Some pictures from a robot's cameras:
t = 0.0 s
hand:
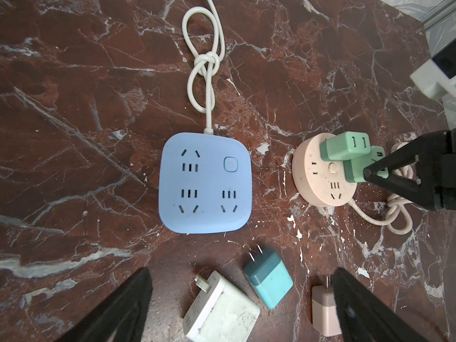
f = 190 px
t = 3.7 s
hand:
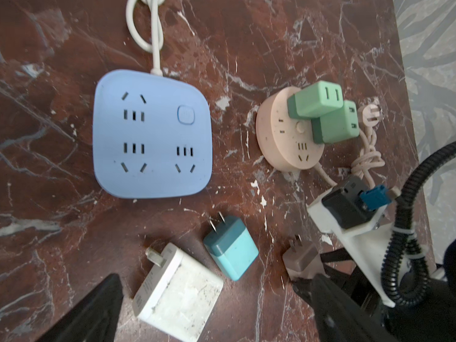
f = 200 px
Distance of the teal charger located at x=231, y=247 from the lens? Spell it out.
Twenty centimetres.
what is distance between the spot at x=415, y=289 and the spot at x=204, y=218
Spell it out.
Eighteen centimetres.
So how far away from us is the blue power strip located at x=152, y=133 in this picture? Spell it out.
Seventeen centimetres.
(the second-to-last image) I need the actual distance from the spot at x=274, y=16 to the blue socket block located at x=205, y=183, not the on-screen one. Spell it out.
Thirty centimetres.
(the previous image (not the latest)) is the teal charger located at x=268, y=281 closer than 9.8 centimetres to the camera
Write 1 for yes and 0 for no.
0
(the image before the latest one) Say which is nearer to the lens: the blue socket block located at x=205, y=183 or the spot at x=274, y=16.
The blue socket block located at x=205, y=183.
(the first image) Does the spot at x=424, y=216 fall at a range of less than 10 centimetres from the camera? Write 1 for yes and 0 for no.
0
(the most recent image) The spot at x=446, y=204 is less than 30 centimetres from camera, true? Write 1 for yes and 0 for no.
0
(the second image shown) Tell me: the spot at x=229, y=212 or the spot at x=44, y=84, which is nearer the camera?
The spot at x=44, y=84.
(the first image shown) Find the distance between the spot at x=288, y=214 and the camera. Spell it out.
Twenty-six centimetres.
